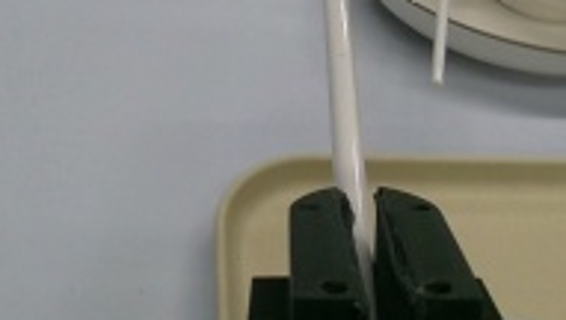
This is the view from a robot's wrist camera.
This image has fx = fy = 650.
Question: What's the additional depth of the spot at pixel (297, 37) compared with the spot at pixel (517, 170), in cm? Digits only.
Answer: 7.5

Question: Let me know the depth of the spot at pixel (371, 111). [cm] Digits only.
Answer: 28.0

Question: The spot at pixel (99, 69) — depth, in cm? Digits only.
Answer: 28.1

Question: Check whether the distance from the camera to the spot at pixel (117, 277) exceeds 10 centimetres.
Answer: Yes.

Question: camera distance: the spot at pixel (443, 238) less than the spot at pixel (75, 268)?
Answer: Yes.

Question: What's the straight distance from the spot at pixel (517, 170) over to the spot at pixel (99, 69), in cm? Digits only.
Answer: 17.7

